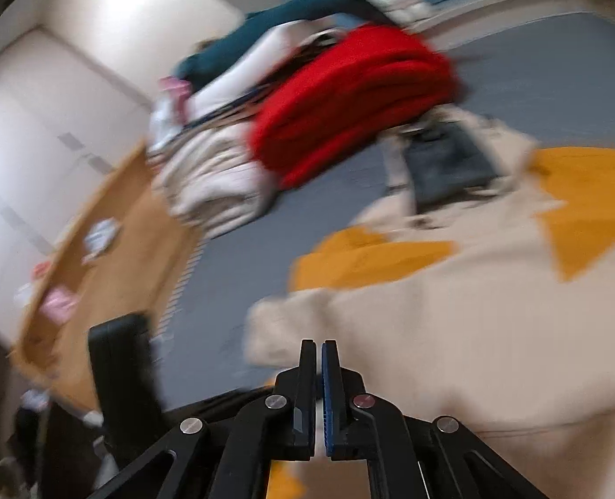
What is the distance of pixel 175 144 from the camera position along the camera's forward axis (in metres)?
0.855

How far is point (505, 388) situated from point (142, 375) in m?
0.234

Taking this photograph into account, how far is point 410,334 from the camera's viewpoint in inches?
9.09

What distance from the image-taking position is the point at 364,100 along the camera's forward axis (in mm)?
531

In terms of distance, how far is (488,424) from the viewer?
0.442ft

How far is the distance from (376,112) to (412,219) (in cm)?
37.2

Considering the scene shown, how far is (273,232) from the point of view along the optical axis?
0.724 meters

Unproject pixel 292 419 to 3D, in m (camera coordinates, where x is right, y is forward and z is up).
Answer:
(-0.005, 0.070, -0.051)

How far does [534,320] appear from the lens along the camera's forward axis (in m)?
0.158

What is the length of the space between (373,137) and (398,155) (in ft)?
0.866

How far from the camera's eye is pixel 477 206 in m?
0.280

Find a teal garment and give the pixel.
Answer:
(239,41)

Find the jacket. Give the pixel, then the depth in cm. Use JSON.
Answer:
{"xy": [468, 312], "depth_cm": 20.4}

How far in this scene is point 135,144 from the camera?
1160 millimetres

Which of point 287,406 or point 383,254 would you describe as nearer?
point 287,406

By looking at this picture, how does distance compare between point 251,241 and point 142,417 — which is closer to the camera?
point 142,417

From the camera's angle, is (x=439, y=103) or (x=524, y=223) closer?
(x=524, y=223)

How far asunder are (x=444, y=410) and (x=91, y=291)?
1.177 m

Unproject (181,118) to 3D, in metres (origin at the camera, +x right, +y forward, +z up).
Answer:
(-0.447, 0.817, 0.477)
